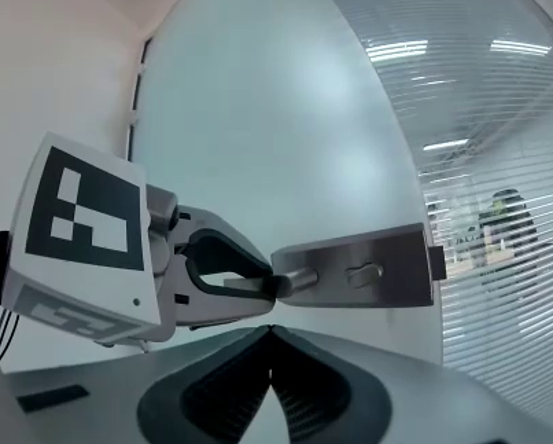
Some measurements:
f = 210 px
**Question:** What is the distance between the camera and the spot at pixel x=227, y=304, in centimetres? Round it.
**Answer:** The distance from the camera to the spot at pixel x=227, y=304 is 14 cm.

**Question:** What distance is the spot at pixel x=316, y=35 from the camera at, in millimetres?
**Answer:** From where the picture was taken, the spot at pixel x=316, y=35 is about 562 mm away.

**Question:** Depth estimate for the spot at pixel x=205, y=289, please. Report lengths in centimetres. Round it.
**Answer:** Along the camera's viewing axis, the spot at pixel x=205, y=289 is 13 cm out.

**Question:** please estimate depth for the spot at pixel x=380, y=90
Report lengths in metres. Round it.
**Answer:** The spot at pixel x=380, y=90 has a depth from the camera of 0.48 m.

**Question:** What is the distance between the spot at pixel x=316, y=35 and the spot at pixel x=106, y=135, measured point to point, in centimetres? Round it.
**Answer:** The actual distance between the spot at pixel x=316, y=35 and the spot at pixel x=106, y=135 is close to 91 cm.

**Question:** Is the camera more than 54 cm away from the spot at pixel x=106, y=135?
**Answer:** yes

